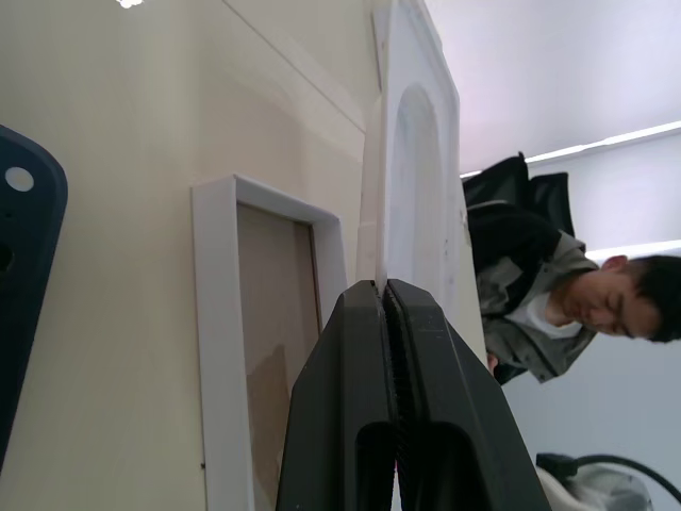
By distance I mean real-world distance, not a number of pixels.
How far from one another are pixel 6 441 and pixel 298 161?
0.186 metres

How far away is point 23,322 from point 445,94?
0.195 meters

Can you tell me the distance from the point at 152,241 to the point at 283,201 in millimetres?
69

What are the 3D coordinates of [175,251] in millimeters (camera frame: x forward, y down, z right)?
(152, -2, -61)

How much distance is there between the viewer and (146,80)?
15.2 cm

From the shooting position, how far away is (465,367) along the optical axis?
0.219ft

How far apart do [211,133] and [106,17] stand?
0.176ft

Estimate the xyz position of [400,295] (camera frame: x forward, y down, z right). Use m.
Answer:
(0.085, 0.008, 0.012)

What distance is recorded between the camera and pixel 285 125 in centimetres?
23.7

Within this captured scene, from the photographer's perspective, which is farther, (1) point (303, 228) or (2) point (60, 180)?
(1) point (303, 228)

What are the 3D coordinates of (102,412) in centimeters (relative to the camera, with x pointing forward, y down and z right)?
(11.7, 4.4, -6.8)

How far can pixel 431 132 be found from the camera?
187 millimetres

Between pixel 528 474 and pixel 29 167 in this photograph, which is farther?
pixel 29 167

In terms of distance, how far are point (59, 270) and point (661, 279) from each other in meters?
1.032

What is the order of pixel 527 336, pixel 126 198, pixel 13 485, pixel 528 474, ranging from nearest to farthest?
pixel 528 474 < pixel 13 485 < pixel 126 198 < pixel 527 336

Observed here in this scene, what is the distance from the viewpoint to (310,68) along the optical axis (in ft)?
0.913

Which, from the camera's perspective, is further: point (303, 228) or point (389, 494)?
point (303, 228)

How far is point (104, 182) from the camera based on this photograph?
0.130 metres

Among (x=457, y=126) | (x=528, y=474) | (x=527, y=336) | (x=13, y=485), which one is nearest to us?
(x=528, y=474)

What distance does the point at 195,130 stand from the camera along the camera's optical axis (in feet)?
0.560

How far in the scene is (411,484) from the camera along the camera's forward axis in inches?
2.50

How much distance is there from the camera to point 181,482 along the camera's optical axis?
0.137 metres

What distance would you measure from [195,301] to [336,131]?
185 millimetres
